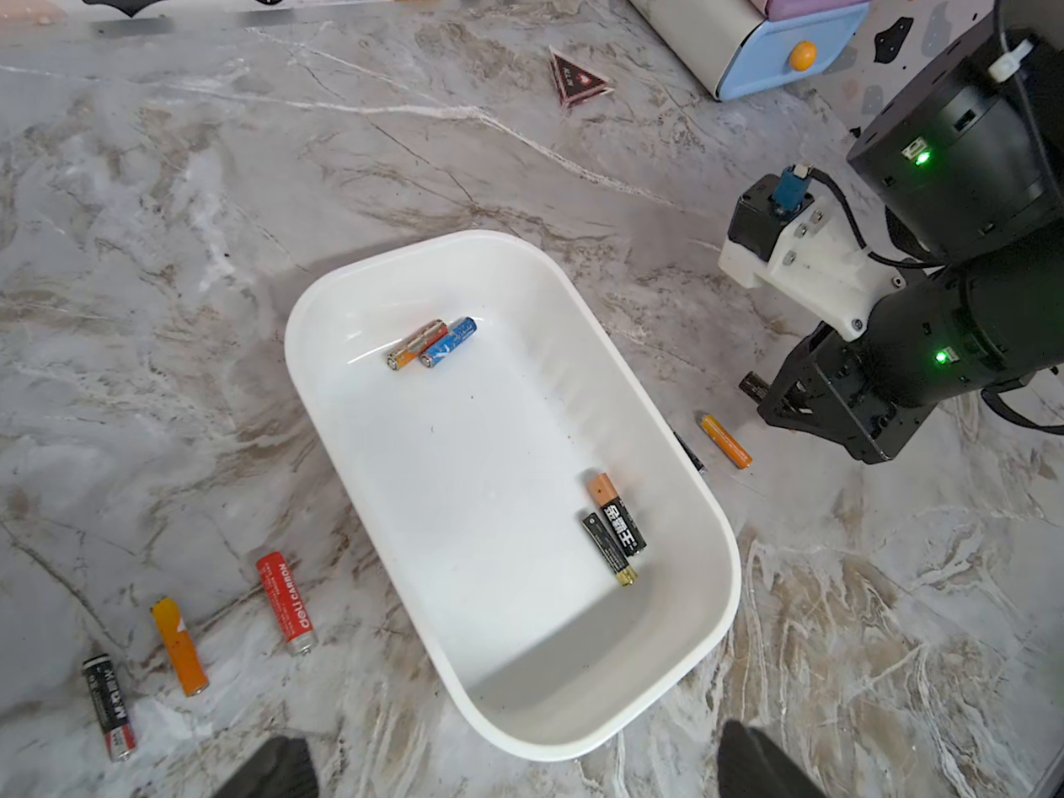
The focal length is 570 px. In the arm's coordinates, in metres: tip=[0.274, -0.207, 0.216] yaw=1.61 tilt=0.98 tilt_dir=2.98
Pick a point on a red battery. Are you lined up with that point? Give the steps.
Red battery: pixel (271, 567)
Spot straight below the gripper: (396, 757)
Offset right in the picture: about -0.068 m
Offset up in the picture: about 0.077 m
Picture right, in the arm's axes = (cos(yaw), sin(yaw)) = (cos(1.61), sin(1.61)) = (-0.039, 0.999)
Picture up, in the arm's axes = (-sin(yaw), cos(yaw)) = (-0.999, -0.039)
Move = offset right * picture right + offset up * picture up = -0.068 * (-0.039, 0.999) + 0.077 * (-0.999, -0.039) = (-0.074, -0.071) m
New position = tip + move = (0.274, -0.207) + (-0.074, -0.071) = (0.200, -0.278) m
Distance to move = sqrt((-0.074)^2 + (-0.071)^2) = 0.103 m
Lined up (within 0.02 m)? 0.103 >= 0.02, so no
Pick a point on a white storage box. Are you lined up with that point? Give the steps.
White storage box: pixel (468, 447)
Spot straight below the gripper: (396, 757)
Offset right in the picture: about 0.027 m
Offset up in the picture: about 0.154 m
Picture right, in the arm's axes = (cos(yaw), sin(yaw)) = (cos(1.61), sin(1.61)) = (-0.039, 0.999)
Picture up, in the arm's axes = (-sin(yaw), cos(yaw)) = (-0.999, -0.039)
Move = offset right * picture right + offset up * picture up = 0.027 * (-0.039, 0.999) + 0.154 * (-0.999, -0.039) = (-0.155, 0.021) m
New position = tip + move = (0.274, -0.207) + (-0.155, 0.021) = (0.119, -0.186) m
Distance to move = sqrt((-0.155)^2 + 0.021^2) = 0.156 m
Lined up (within 0.02 m)? 0.156 >= 0.02, so no
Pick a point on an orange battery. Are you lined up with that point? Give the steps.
Orange battery: pixel (170, 623)
Spot straight below the gripper: (396, 757)
Offset right in the picture: about -0.107 m
Offset up in the picture: about 0.051 m
Picture right, in the arm's axes = (cos(yaw), sin(yaw)) = (cos(1.61), sin(1.61)) = (-0.039, 0.999)
Picture up, in the arm's axes = (-sin(yaw), cos(yaw)) = (-0.999, -0.039)
Move = offset right * picture right + offset up * picture up = -0.107 * (-0.039, 0.999) + 0.051 * (-0.999, -0.039) = (-0.047, -0.109) m
New position = tip + move = (0.274, -0.207) + (-0.047, -0.109) = (0.227, -0.316) m
Distance to move = sqrt((-0.047)^2 + (-0.109)^2) = 0.119 m
Lined up (within 0.02 m)? 0.119 >= 0.02, so no
